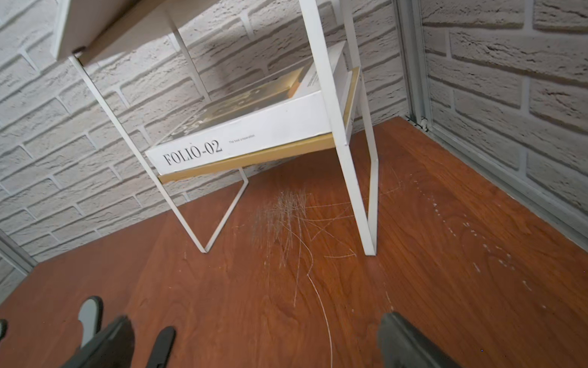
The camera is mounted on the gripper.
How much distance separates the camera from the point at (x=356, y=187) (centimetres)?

About 27.8 cm from the camera.

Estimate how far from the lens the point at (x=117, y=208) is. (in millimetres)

Roughly 673 mm.

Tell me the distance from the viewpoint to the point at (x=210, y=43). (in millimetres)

I'd say 510 mm.

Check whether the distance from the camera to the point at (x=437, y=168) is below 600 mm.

yes

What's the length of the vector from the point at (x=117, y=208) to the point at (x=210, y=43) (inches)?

My estimate is 19.8 in.

